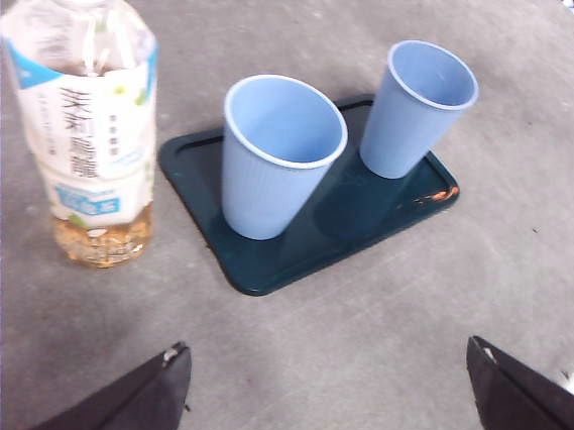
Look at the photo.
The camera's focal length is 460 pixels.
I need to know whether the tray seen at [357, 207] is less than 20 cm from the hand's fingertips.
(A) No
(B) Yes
A

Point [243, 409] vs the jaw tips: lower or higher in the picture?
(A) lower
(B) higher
A

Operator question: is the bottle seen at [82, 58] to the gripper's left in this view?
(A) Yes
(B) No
A

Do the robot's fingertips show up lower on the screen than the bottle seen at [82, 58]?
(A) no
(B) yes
B

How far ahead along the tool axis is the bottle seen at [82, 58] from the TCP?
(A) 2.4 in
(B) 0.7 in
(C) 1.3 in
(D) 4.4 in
D

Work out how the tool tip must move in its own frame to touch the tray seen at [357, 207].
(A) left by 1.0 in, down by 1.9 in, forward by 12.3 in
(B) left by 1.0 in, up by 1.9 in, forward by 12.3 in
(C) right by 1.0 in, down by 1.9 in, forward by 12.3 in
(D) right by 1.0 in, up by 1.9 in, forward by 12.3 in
C

